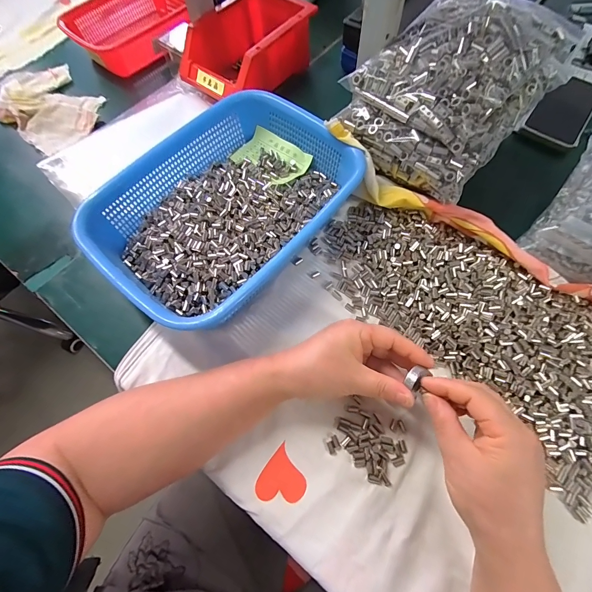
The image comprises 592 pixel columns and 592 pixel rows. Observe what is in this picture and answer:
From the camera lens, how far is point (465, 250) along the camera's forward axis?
0.350 m

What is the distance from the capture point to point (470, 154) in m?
0.320

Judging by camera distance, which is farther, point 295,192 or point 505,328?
point 295,192

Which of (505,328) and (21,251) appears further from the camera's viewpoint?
(21,251)

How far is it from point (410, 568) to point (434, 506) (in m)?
0.051

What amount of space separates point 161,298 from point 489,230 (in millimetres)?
359

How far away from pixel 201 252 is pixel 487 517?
329mm

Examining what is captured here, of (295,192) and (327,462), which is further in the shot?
(295,192)

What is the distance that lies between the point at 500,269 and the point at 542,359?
0.098 metres

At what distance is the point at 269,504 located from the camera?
0.282 meters

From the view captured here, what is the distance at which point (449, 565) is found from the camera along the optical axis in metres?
0.261

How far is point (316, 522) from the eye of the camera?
277 millimetres

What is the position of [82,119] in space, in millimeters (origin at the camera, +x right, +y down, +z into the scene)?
(-323, -267, 480)

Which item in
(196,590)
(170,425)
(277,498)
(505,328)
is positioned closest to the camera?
(170,425)

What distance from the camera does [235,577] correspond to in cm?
38.1

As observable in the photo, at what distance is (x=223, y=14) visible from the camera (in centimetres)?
47.3

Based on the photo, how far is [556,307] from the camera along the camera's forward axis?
333 mm

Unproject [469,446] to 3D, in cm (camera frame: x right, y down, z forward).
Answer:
(12.3, 10.6, 22.5)

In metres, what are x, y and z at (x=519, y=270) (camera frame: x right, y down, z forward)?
(0.250, -0.028, 0.354)

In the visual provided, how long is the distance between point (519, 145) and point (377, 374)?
0.443 m

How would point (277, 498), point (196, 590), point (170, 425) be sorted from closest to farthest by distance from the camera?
point (170, 425)
point (277, 498)
point (196, 590)

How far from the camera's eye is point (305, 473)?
0.292 metres

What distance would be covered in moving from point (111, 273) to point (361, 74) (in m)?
0.320
